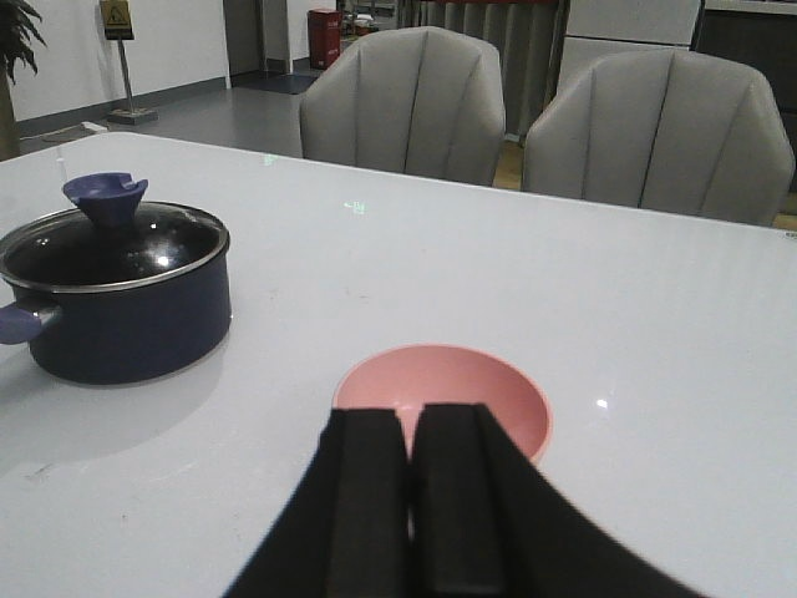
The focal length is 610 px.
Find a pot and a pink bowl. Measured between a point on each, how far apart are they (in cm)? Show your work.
Pot: at (120, 285), depth ≈ 43.0 cm
Pink bowl: at (402, 379), depth ≈ 43.0 cm
Difference in the image plane ≈ 20.8 cm
Depth difference = 43.0 − 43.0 = 0.0 cm
Straight-line distance = √(difference in the image plane² + depth difference²) = √(20.8² + 0.0²) = 20.8 cm
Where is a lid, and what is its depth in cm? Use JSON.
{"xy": [59, 254], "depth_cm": 45.8}
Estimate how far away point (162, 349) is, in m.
0.470
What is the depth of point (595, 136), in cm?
126.2
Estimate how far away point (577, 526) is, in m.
0.071
